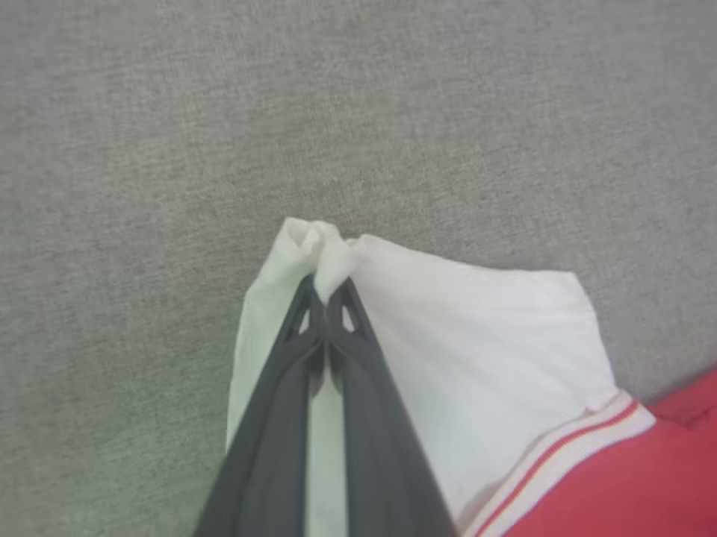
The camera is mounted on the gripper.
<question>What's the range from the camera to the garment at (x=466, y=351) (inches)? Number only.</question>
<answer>5.4</answer>
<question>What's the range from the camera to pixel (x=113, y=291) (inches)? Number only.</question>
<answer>5.0</answer>
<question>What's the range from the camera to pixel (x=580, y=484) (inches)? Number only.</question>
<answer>5.8</answer>
